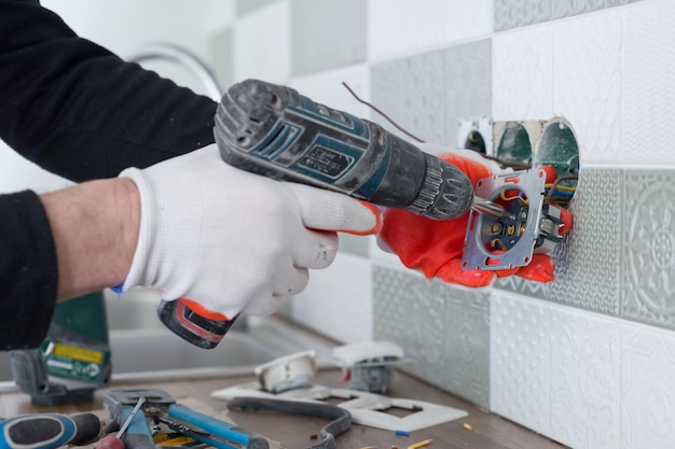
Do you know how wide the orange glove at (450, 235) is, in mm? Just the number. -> 105
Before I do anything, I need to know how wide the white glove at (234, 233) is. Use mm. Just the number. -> 120
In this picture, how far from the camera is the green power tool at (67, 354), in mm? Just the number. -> 1197
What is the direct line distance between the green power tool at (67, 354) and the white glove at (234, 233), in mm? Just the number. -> 349
